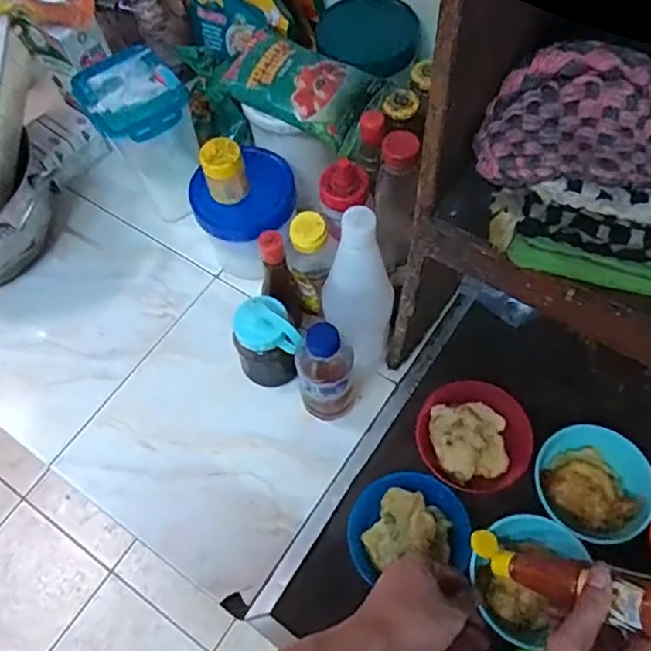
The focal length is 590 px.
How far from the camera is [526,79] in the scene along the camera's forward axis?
0.384 metres

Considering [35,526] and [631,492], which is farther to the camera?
[35,526]

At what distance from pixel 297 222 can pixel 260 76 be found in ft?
0.595

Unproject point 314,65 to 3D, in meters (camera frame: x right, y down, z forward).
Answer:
(-0.013, -0.294, 0.667)

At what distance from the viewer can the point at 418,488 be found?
606mm

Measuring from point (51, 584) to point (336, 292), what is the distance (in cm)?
119.6

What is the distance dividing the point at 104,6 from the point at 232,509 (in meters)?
0.661

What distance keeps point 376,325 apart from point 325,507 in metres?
0.203

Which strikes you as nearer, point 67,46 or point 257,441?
point 257,441

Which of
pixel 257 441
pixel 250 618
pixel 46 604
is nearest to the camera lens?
pixel 250 618

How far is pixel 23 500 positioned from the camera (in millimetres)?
1427

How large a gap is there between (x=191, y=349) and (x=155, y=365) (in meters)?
0.047

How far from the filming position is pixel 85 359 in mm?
718

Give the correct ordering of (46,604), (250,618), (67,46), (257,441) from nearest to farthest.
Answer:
1. (250,618)
2. (257,441)
3. (67,46)
4. (46,604)

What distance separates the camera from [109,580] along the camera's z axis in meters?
1.341

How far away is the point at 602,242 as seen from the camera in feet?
1.214

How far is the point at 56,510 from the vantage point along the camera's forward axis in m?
1.416

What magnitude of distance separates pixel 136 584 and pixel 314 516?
2.995ft

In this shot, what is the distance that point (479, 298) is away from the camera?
0.711 m

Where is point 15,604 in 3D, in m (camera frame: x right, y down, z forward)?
(-0.700, 0.630, 1.333)

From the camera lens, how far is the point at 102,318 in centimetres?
76.0

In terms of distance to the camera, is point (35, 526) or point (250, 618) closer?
point (250, 618)

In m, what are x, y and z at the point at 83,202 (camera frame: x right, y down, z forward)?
(-0.343, -0.174, 0.836)
